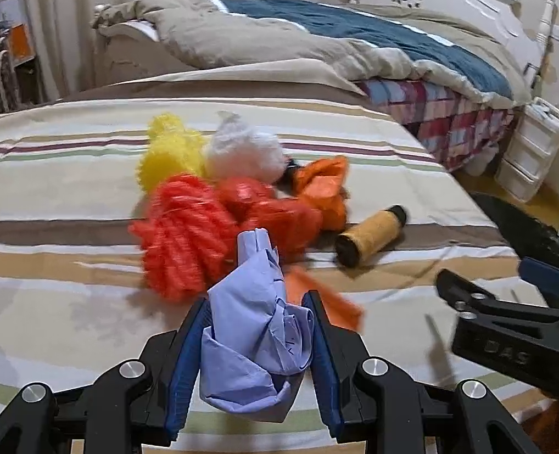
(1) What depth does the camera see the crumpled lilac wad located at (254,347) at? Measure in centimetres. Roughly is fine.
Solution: Looks like 10 centimetres.
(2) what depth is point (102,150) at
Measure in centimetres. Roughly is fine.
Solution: Close to 30 centimetres.
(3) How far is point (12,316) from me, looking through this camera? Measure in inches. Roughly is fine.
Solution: It's about 6 inches away.
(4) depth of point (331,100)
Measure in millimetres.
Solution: Close to 444 millimetres.
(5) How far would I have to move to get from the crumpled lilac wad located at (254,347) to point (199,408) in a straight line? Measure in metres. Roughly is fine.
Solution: They're about 0.07 metres apart.
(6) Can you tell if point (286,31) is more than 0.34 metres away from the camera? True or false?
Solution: true
